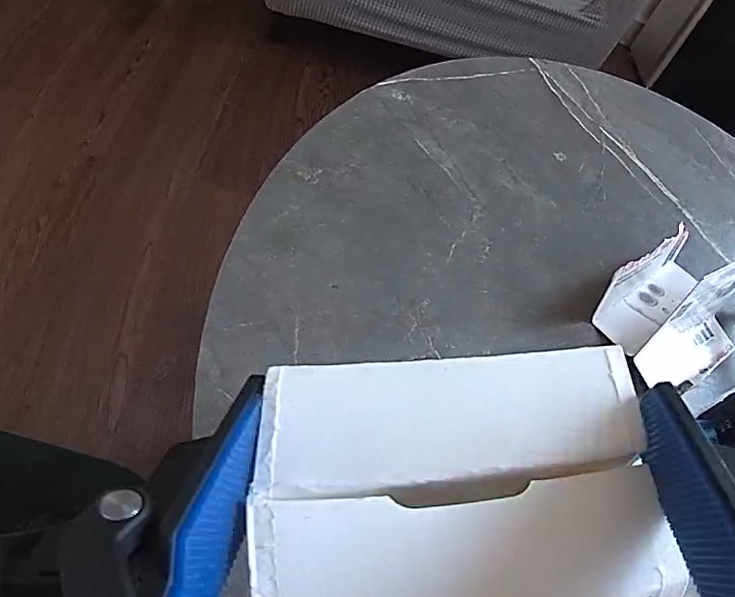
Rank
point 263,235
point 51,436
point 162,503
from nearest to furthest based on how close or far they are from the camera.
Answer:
point 162,503
point 263,235
point 51,436

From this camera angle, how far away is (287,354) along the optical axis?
196mm

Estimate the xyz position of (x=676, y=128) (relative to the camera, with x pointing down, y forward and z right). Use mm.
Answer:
(-115, 356, 211)

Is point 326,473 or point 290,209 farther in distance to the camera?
point 290,209

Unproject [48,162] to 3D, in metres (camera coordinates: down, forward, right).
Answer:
(-0.195, 0.825, -0.511)

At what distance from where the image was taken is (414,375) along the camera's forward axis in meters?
0.117

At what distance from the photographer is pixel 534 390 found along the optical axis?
0.114 metres

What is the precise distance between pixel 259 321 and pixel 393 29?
960 mm

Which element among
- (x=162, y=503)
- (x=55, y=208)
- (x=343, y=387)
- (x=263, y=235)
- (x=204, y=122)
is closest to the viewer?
(x=162, y=503)

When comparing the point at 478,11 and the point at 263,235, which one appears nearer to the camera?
the point at 263,235

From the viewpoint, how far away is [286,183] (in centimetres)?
23.5

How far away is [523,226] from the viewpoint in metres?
0.259

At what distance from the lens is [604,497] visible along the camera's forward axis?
0.098m

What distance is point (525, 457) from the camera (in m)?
0.105

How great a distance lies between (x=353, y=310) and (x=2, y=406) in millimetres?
626

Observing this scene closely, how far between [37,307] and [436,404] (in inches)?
29.43

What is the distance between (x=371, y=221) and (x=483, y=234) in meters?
0.050

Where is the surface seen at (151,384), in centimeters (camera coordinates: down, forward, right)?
(11.1, 70.2, -27.1)

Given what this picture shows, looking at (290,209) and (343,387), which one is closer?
(343,387)

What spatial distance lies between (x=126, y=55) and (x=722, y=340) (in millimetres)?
1084

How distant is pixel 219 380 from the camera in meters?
0.184

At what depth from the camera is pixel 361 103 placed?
274 millimetres

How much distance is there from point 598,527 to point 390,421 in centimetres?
4.3
